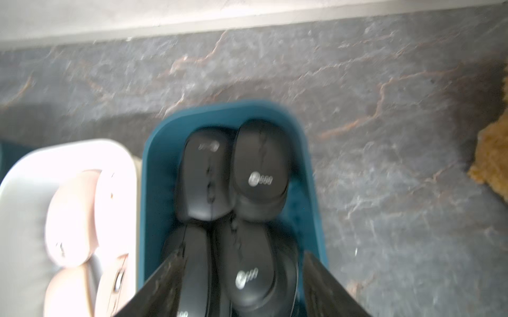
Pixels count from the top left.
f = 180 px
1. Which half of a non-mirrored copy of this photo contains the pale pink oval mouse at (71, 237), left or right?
left
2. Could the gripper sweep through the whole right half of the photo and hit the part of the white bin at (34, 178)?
no
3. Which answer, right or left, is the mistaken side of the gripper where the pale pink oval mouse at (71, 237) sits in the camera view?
right
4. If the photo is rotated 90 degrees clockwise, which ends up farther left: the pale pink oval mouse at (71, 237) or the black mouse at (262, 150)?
the pale pink oval mouse
